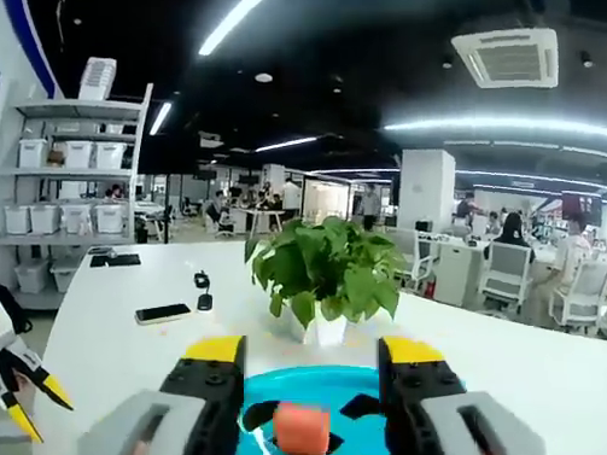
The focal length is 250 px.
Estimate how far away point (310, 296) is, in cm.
46.8
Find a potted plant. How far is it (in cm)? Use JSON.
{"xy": [326, 274], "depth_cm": 49.7}
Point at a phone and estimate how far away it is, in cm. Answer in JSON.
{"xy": [163, 313], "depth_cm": 60.3}
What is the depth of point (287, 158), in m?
5.893
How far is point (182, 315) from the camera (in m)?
0.618
